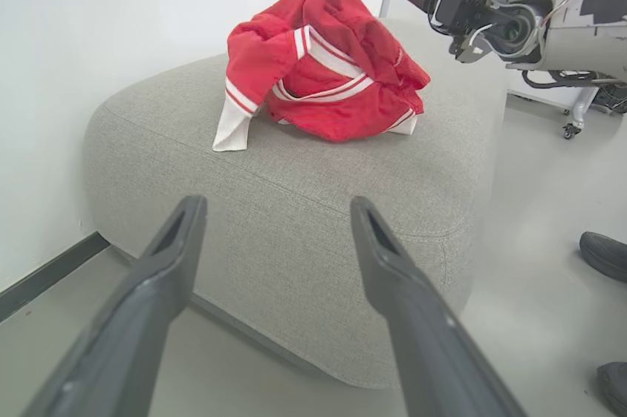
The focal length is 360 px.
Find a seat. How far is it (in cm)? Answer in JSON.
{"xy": [302, 200], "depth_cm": 39.6}
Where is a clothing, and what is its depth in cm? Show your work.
Location: (325, 60)
Endpoints: (226, 65), (404, 49)
Apparent size = √((404 − 226)² + (65 − 49)²) = 179 px
Physical size ≈ 19.9 cm
Depth = focal length × physical size ÷ apparent size = 360 × 19.9 ÷ 179 = 40.0 cm
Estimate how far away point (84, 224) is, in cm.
65.7
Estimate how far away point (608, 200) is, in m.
1.067
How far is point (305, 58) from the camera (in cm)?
39.1
